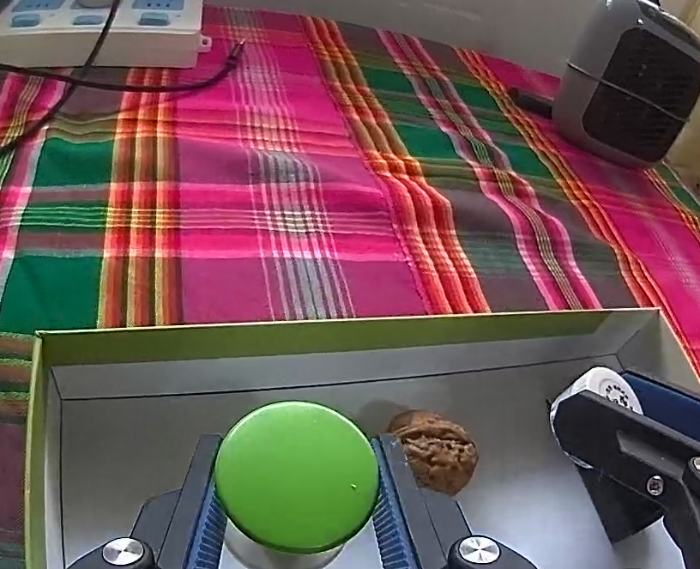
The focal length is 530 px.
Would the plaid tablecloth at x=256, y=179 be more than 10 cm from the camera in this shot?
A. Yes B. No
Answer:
A.
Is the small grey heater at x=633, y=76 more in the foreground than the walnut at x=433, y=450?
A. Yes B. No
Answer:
B.
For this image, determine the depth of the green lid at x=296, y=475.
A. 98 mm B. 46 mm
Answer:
A.
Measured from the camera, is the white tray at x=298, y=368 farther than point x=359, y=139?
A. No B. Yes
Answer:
A.
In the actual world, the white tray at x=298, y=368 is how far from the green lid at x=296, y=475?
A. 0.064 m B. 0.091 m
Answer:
A.
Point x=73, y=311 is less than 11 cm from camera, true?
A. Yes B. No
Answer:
B.
